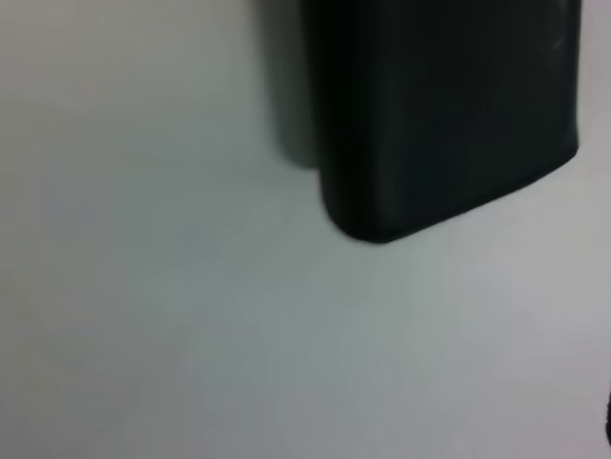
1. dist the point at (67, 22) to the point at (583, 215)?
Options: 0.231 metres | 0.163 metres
0.163 metres
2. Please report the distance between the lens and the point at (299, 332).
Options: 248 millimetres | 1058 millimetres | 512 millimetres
248 millimetres
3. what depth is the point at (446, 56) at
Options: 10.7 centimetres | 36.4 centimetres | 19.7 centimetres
19.7 centimetres
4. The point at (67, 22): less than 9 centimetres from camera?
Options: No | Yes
No
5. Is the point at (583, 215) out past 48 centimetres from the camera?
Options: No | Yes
No
